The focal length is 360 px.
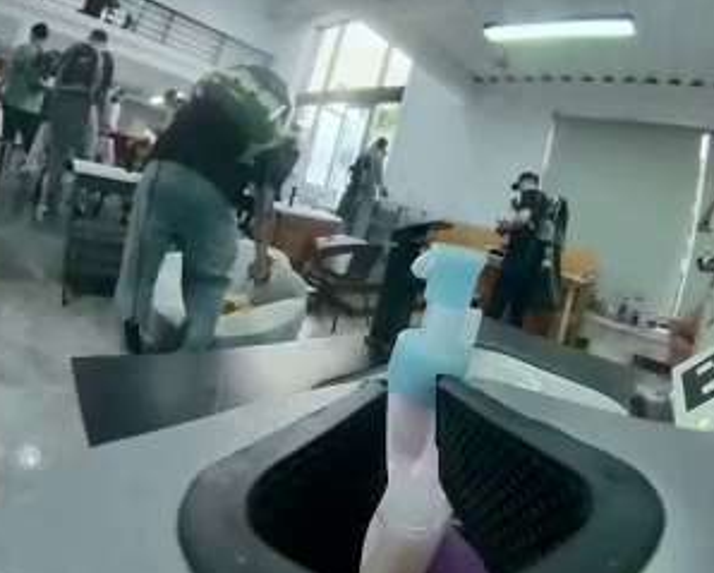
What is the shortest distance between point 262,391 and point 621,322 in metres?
3.929

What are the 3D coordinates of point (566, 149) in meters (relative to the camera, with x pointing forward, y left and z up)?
(3.631, -2.481, 1.546)

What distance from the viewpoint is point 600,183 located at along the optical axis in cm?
341.5

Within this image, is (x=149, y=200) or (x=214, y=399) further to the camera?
(x=149, y=200)

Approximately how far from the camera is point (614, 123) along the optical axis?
125.82 inches

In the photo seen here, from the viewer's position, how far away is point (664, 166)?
2.896 metres

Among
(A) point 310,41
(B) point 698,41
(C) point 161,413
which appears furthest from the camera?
(A) point 310,41

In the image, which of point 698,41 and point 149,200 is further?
point 698,41

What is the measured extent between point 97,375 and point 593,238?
14.307 ft

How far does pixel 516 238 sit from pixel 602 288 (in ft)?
5.588

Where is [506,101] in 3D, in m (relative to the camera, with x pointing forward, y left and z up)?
(3.958, -1.907, 2.319)

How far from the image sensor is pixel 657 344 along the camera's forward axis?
2.792 metres

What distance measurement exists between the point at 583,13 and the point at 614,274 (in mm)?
2717

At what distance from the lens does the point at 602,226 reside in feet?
11.341

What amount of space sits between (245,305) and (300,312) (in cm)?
29.9

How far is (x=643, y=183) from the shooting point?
3.089 meters

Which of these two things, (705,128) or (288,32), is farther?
(288,32)

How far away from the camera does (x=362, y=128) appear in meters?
4.999

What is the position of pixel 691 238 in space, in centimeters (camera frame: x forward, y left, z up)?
(280.8, -339.7, 32.2)

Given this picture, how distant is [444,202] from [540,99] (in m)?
1.845

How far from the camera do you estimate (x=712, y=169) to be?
2.532m

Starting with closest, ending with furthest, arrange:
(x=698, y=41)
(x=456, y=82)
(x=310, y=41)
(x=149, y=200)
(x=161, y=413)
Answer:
(x=161, y=413), (x=149, y=200), (x=698, y=41), (x=456, y=82), (x=310, y=41)

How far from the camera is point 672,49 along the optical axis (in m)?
2.008
